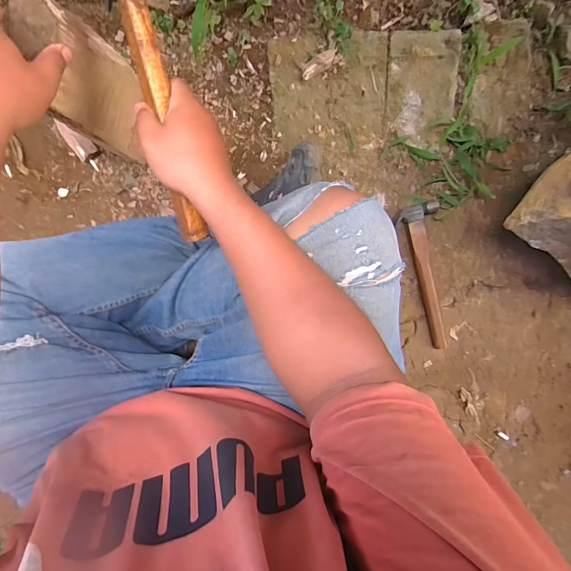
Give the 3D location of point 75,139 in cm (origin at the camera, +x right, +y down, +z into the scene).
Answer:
(-38.0, -26.6, 63.0)

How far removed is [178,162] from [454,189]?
0.507 meters

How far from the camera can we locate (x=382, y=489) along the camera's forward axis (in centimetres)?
23.3

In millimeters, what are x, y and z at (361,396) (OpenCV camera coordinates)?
(64, 93, 296)

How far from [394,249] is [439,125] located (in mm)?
346

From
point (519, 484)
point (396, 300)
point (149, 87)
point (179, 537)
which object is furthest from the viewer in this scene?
point (519, 484)

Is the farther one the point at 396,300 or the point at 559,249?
the point at 559,249

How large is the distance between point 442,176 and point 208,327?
0.494 meters

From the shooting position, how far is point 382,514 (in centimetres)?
22.4

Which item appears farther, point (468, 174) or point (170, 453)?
point (468, 174)

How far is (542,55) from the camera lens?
60.1 centimetres

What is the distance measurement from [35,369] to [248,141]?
1.606 ft

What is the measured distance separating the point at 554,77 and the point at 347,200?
0.508m

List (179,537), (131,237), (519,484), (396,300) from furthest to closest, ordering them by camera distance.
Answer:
1. (519,484)
2. (131,237)
3. (396,300)
4. (179,537)

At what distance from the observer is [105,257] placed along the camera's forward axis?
490 mm

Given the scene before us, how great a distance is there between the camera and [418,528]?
0.680ft

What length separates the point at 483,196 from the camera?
62.9 centimetres

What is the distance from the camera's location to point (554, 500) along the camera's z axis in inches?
28.99

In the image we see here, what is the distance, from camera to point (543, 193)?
53.2cm

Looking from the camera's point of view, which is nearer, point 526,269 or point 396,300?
point 396,300

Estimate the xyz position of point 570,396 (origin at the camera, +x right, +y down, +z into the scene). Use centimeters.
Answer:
(55.9, 21.7, 69.4)

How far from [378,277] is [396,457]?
0.659ft

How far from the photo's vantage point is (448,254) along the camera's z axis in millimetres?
657
